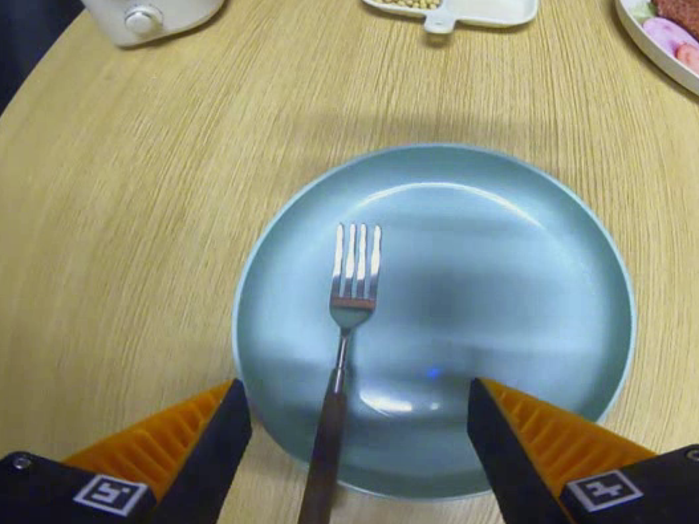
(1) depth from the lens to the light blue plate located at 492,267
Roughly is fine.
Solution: 230 mm
